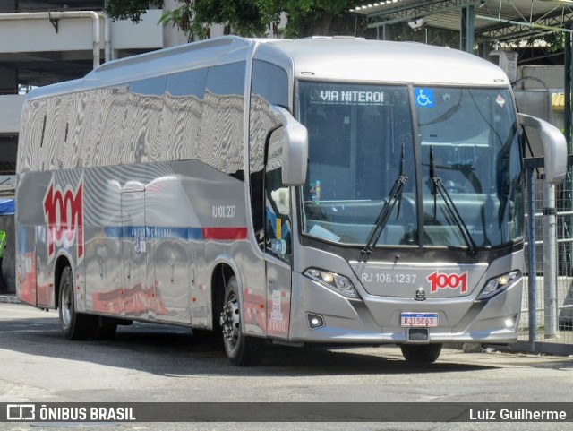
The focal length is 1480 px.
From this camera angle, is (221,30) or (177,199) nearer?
(177,199)

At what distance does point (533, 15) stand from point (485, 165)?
37.9 ft

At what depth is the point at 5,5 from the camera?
62.7 m

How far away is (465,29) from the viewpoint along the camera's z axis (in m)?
23.1

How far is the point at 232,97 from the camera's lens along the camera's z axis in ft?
51.2

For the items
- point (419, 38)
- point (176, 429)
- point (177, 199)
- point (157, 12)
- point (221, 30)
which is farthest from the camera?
point (157, 12)

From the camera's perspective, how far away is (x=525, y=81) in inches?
1357

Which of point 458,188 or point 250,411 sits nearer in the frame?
point 250,411

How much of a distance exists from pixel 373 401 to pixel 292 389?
4.31ft

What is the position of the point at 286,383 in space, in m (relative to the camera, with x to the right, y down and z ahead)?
(0.00, 1.50, 13.18)

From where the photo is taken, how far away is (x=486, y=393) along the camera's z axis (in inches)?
468

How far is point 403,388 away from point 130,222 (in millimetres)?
6869

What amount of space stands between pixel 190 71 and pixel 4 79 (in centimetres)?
4931

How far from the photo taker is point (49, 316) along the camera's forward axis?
2759cm

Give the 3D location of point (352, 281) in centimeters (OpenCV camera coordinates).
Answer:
(63, 63, 1409)

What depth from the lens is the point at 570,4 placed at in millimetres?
23953

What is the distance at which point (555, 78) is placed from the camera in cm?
4041

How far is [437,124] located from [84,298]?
24.5 feet

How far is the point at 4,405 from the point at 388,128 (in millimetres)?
4959

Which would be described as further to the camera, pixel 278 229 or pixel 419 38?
pixel 419 38

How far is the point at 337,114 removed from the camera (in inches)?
567

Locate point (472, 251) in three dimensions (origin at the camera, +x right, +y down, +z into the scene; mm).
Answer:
(1814, 350, 14445)

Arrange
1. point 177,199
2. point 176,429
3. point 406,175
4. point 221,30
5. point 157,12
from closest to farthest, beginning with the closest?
1. point 176,429
2. point 406,175
3. point 177,199
4. point 221,30
5. point 157,12
